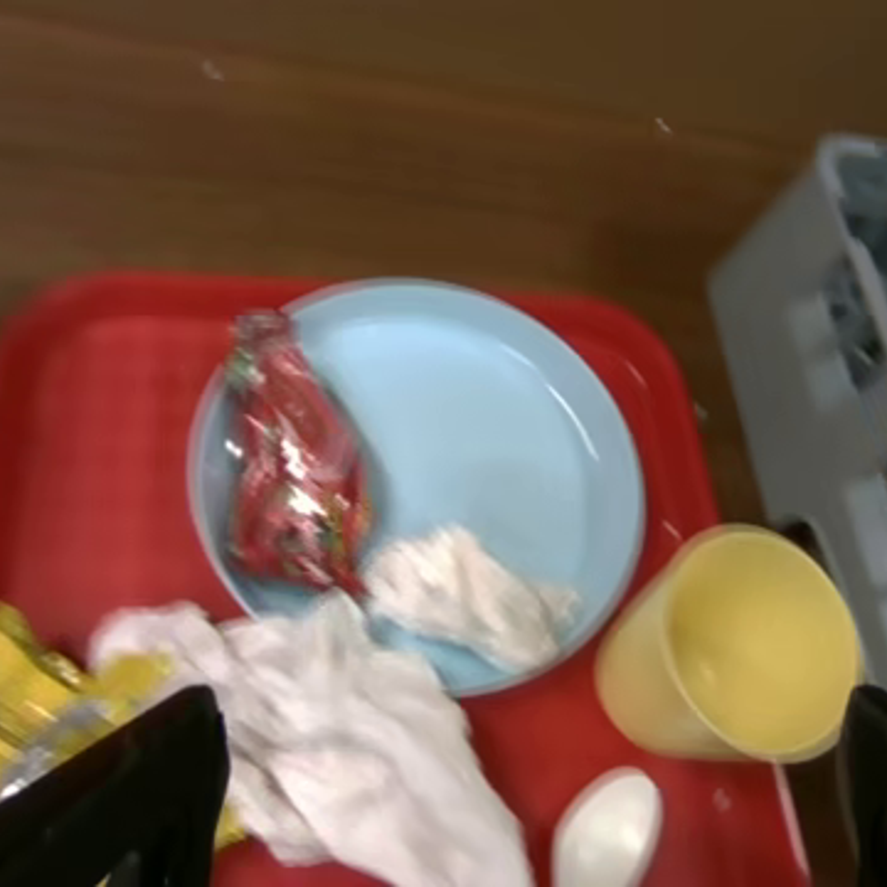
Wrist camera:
Input: The white tissue at column 360, row 792, relative to the gripper: left side or right side?
Output: To reach the white tissue at column 360, row 792, the hand has to go left.
Input: What's the gripper-frame vertical offset between the gripper's line and the white tissue at column 360, row 792 (meters)? No need to be exact.
Output: The vertical component of the white tissue at column 360, row 792's offset from the gripper axis, in the wrist image, is 0.15 m down.
Input: distance from fingertips to the round light-blue plate at column 481, row 410 (meters)? No need to be exact.
Output: The distance from the fingertips to the round light-blue plate at column 481, row 410 is 0.28 m.
Input: By how much should the gripper move forward to bring its tips level with the white tissue at column 360, row 792 (meters)? No need to be exact.
Output: Projected onto the approach axis, the distance from the fingertips to the white tissue at column 360, row 792 comes to 0.12 m.
